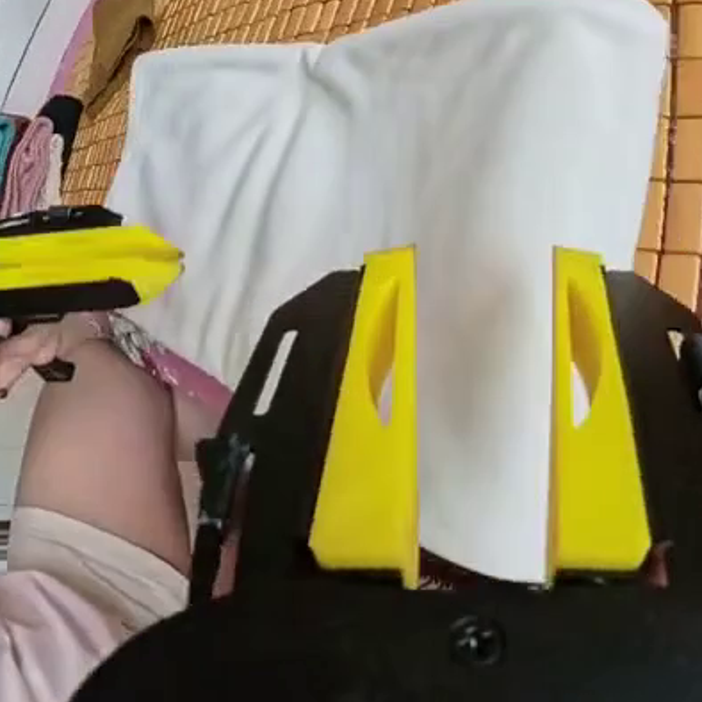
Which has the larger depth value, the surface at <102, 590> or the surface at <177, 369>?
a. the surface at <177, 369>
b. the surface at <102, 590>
a. the surface at <177, 369>
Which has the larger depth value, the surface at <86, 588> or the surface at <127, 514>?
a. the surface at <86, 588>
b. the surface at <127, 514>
b. the surface at <127, 514>
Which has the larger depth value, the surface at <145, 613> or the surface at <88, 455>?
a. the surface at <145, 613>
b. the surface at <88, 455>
b. the surface at <88, 455>
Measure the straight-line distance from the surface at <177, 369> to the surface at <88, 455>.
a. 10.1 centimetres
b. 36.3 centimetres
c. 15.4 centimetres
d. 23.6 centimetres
c. 15.4 centimetres
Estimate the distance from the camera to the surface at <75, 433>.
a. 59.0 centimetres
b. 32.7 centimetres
a. 59.0 centimetres
